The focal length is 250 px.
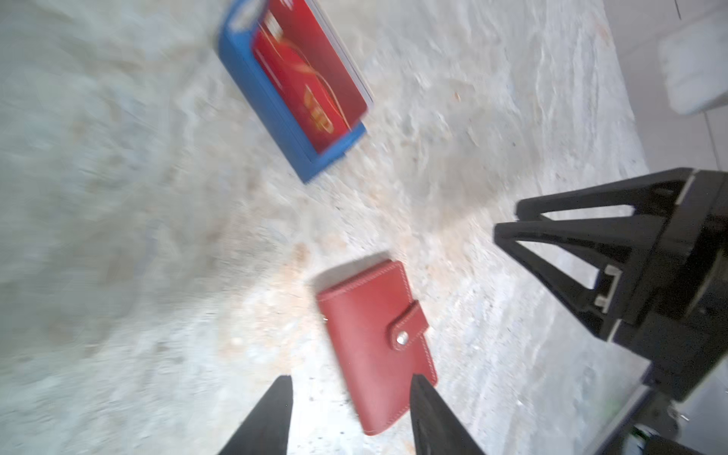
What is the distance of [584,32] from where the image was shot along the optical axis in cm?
35.8

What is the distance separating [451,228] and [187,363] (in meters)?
0.231

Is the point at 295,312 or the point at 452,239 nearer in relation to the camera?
the point at 295,312

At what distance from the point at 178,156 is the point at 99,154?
0.040 meters

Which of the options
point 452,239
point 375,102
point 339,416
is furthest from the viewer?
point 452,239

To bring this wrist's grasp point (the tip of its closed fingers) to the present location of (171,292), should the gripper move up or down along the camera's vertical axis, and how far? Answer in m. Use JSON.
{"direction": "up", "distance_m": 0.021}

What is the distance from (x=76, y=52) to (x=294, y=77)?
12.5cm

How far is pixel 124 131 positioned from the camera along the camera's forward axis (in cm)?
15.5

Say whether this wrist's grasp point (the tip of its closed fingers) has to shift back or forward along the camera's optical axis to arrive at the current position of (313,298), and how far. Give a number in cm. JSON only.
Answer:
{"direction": "forward", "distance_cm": 9.8}

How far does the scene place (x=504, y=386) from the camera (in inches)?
10.13

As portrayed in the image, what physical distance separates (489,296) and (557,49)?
32.3 centimetres

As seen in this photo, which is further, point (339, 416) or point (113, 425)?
point (339, 416)

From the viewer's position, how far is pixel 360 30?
22.2 cm

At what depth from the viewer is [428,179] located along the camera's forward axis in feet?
0.784

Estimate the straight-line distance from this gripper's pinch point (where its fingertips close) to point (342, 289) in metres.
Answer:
0.099

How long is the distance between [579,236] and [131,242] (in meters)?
0.270

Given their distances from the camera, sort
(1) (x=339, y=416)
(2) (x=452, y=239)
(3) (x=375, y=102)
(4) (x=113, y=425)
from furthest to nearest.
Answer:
(2) (x=452, y=239) > (3) (x=375, y=102) > (1) (x=339, y=416) > (4) (x=113, y=425)

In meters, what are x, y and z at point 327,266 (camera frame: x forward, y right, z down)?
(0.197, -0.019, 0.019)

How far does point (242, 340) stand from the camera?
17.2 cm

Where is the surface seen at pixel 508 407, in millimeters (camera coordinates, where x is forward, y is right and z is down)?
(257, 159, 159)

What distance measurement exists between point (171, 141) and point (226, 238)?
0.067 metres

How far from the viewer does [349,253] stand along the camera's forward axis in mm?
205

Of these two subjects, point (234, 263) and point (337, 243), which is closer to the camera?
point (234, 263)

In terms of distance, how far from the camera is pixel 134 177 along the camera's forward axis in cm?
15.6

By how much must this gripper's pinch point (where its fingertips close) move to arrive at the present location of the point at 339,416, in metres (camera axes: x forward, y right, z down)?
(0.100, -0.009, 0.075)

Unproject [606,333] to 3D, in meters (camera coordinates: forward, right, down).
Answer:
(0.146, 0.147, 0.050)

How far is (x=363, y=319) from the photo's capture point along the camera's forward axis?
0.195m
